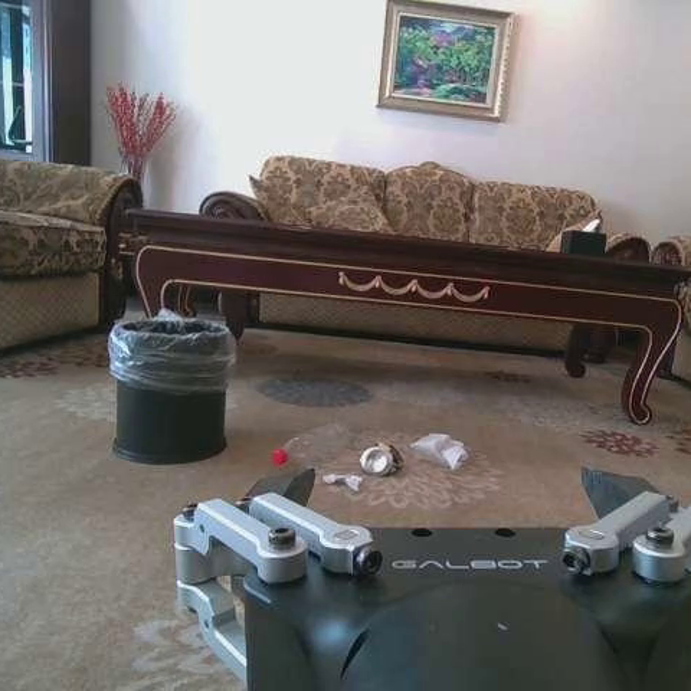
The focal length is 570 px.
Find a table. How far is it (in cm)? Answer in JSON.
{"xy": [402, 259], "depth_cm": 169.1}
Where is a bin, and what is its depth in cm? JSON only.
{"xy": [172, 390], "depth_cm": 110.3}
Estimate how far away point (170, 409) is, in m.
1.112
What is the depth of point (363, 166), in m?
3.422
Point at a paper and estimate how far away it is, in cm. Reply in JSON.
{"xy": [439, 451], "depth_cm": 128.5}
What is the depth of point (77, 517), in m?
0.889
